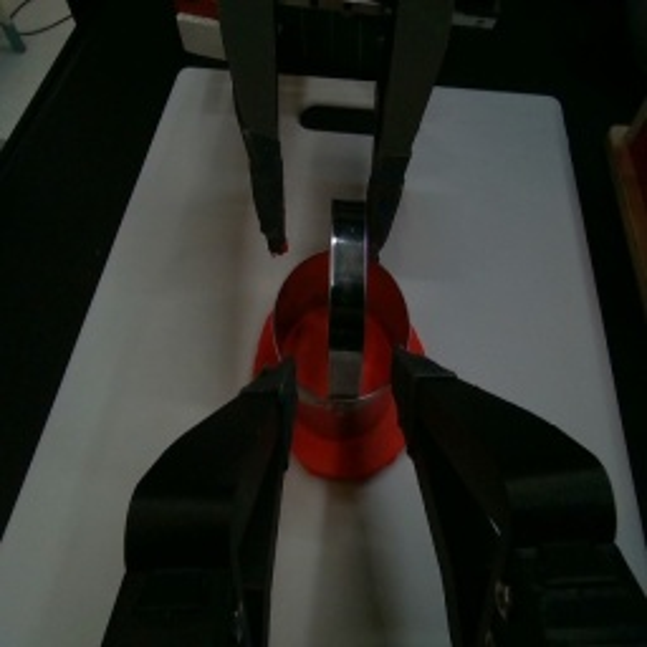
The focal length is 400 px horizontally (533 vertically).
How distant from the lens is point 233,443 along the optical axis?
8.7 cm

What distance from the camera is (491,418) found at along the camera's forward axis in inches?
3.54

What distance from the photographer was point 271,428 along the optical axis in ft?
0.335

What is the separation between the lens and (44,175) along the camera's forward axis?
255mm

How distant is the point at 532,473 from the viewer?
72 millimetres

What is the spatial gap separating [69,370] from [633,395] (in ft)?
0.952

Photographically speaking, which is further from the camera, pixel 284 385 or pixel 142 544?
pixel 284 385

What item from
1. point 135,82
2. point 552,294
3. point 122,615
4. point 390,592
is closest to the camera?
point 122,615

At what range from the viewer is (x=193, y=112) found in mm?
296

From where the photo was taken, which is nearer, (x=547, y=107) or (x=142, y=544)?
(x=142, y=544)

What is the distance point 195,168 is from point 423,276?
163mm

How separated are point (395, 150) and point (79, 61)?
0.257 metres

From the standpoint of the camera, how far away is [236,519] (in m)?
0.072

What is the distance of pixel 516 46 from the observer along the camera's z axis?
0.320m

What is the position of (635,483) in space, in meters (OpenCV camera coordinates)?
(0.143, 0.054, 0.178)

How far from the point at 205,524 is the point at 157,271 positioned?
190 mm

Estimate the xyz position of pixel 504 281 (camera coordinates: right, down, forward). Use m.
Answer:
(0.104, -0.018, 0.225)
